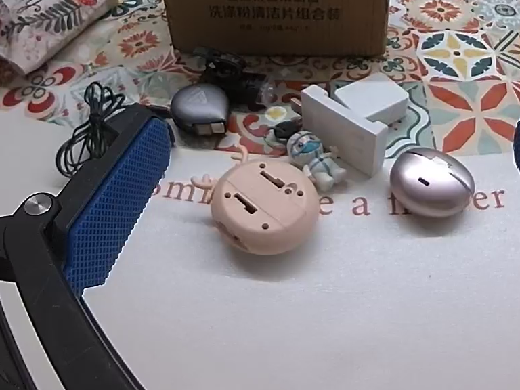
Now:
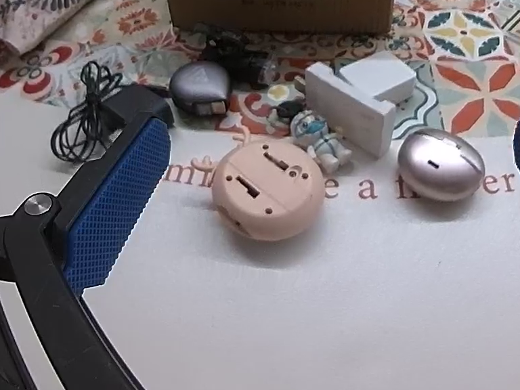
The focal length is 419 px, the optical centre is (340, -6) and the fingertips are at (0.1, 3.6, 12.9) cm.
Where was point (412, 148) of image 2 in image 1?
[404, 167]
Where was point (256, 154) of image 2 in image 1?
[253, 172]
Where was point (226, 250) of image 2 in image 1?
[225, 263]
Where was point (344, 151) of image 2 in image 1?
[338, 170]
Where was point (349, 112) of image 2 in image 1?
[343, 132]
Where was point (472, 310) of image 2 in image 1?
[462, 319]
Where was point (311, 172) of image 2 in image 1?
[306, 190]
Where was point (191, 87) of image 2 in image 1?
[191, 108]
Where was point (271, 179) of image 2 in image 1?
[267, 197]
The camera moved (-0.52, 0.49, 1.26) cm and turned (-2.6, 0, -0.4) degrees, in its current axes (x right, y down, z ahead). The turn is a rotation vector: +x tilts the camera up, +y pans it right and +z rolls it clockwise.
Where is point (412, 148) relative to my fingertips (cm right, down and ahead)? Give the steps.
In image 1: (404, 167)
Lens distortion: too large to triangulate
Estimated depth ≈ 26.6 cm
Right of the camera ≈ 4.9 cm
Down from the camera ≈ 10.4 cm
From the fingertips = (right, down, depth) - fingertips = (4.9, 10.4, 26.6) - (0.1, 3.6, 12.9) = (4.8, 6.8, 13.7) cm
Between the fingers? no
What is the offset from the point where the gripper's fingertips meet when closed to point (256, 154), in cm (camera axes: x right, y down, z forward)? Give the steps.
In image 1: (253, 172)
Lens distortion: too large to triangulate
Estimated depth ≈ 24.7 cm
Right of the camera ≈ -5.3 cm
Down from the camera ≈ 10.1 cm
From the fingertips = (right, down, depth) - fingertips = (-5.3, 10.1, 24.7) - (0.1, 3.6, 12.9) = (-5.4, 6.5, 11.8) cm
Between the fingers? no
